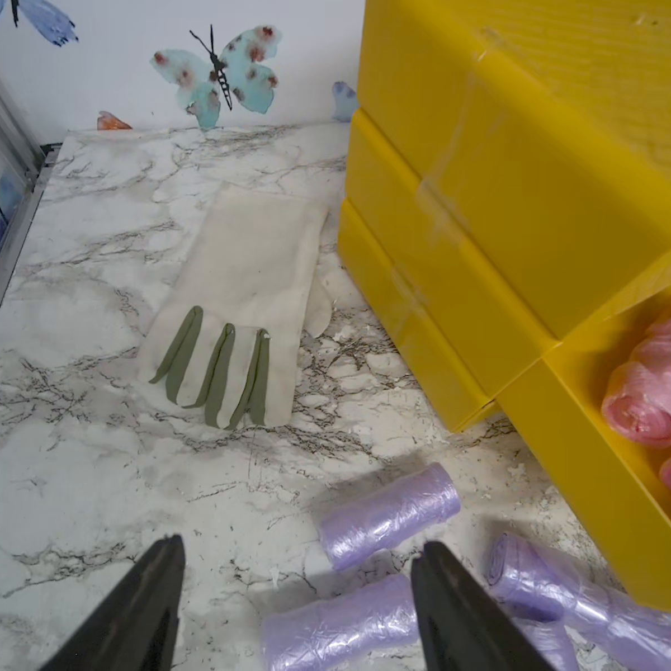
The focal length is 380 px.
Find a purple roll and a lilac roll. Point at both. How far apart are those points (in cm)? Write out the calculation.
Purple roll: pixel (417, 501), depth ~ 26.6 cm
Lilac roll: pixel (533, 576), depth ~ 24.3 cm
Offset across the image ~ 7.7 cm
Depth offset = 26.6 - 24.3 = 2.3 cm
Distance = sqrt(offset across the image**2 + depth offset**2) = sqrt(7.7**2 + 2.3**2) = 8.0 cm
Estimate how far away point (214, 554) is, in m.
0.280
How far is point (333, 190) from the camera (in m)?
0.447
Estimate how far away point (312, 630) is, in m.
0.235
